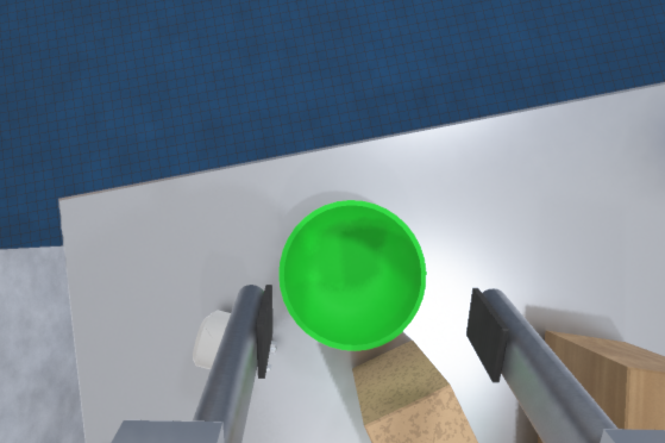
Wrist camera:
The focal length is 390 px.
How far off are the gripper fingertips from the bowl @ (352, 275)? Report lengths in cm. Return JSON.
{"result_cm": 10.2}
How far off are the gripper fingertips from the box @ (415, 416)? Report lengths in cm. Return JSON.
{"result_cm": 6.6}
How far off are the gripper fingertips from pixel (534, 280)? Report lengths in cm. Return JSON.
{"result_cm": 15.6}
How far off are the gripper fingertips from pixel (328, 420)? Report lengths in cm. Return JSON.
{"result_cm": 13.7}
